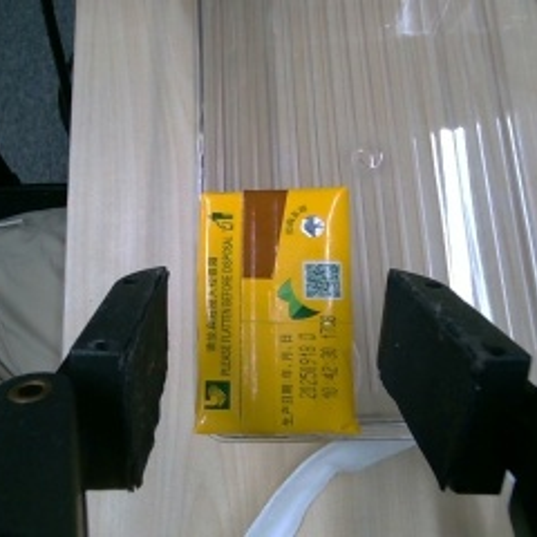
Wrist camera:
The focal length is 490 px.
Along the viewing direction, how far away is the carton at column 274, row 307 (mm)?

122 millimeters.

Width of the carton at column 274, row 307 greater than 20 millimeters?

Yes.

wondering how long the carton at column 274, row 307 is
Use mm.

62 millimeters.

